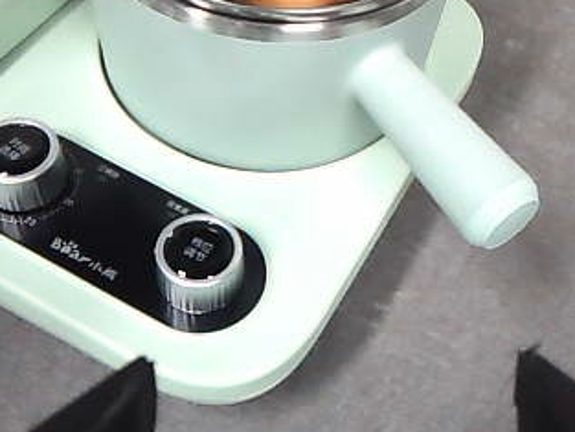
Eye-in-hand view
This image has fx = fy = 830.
**Question:** From where this photo was taken, how far away is the surface at 403,122? Answer in a sentence.
**Answer:** That's 30.2 cm.

**Question:** Checking: how far is the surface at 111,390 from my camera right now? Tell me briefly.
**Answer:** 11.0 cm or so.

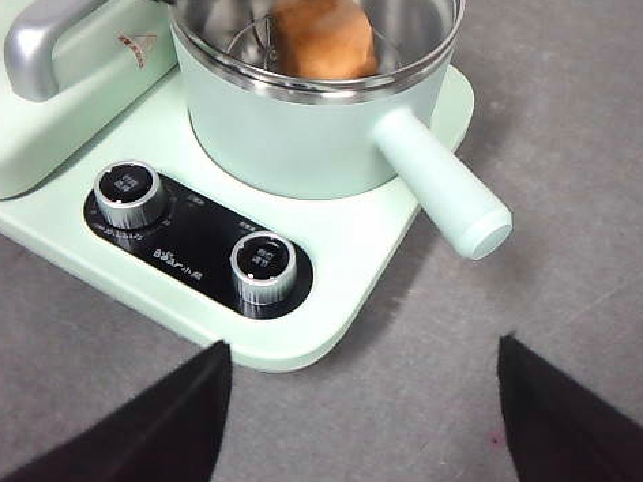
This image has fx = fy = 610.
**Question:** From where this photo was taken, how far away is the surface at 617,36? Answer in a sentence.
**Answer:** That's 54.8 cm.

**Question:** Checking: how far is the steamer located at 286,132 from my camera right now? Tell me briefly.
**Answer:** 31.1 cm or so.

